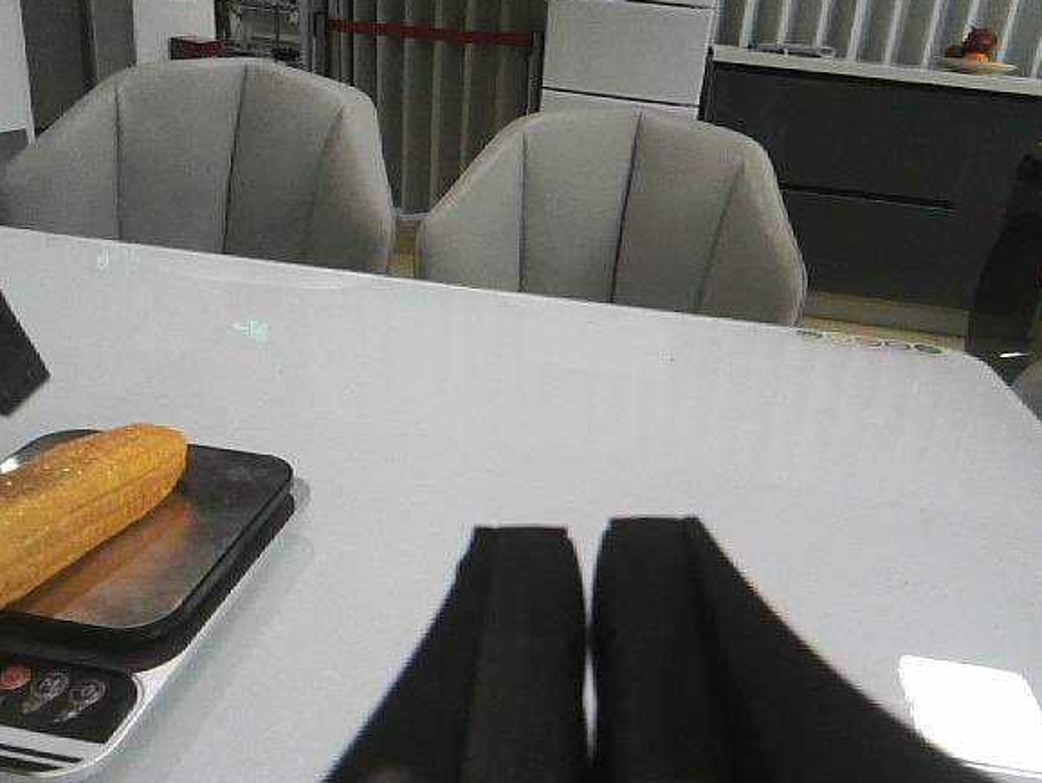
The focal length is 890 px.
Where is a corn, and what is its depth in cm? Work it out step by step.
Position in the image: (94, 482)
Edge pixels: (45, 453), (103, 541)
Size in the image = sqrt((103 - 45)^2 + (541 - 453)^2) = 105 px
Actual size: about 4.5 cm
Distance from the camera = focal length * actual size / size in the image = 890 * 4.5 / 105 = 38.1 cm
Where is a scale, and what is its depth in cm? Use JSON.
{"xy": [94, 643], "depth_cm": 33.9}
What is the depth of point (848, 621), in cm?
44.9
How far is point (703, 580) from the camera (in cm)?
9.7
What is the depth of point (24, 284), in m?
0.79
